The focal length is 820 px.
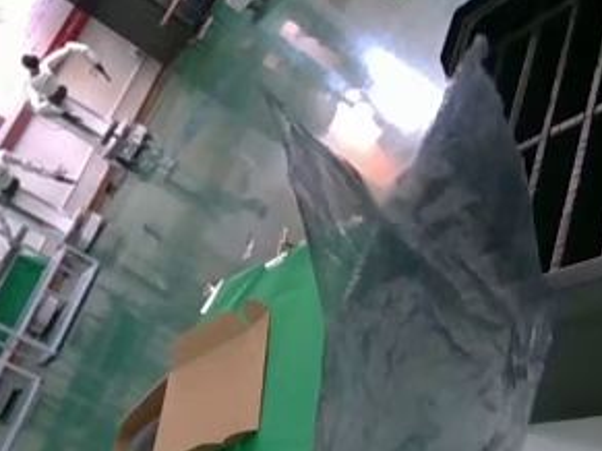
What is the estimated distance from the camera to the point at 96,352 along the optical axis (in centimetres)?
577.6

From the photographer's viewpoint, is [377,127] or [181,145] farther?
[181,145]

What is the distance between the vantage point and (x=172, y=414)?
1.184 meters

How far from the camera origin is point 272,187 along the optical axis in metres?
4.379

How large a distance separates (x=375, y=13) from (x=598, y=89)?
396.5 centimetres

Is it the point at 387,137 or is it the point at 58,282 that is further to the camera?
the point at 58,282

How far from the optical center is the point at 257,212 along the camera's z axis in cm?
437.7

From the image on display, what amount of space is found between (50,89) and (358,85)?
13.975 feet

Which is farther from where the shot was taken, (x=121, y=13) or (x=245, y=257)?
(x=121, y=13)

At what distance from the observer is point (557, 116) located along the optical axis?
58.7 centimetres

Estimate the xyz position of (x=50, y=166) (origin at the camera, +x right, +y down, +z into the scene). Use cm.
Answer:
(-234.9, -54.4, 769.2)

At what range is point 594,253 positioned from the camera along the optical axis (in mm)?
501

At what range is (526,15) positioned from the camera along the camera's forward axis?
26.63 inches

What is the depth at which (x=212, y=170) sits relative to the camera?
18.461 ft

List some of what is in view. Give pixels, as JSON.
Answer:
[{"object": "packaging", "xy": [431, 387]}]

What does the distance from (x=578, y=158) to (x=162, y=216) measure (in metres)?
5.738

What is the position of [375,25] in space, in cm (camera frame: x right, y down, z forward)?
(37.7, -100.4, 427.0)

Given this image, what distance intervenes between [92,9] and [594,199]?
7907 millimetres
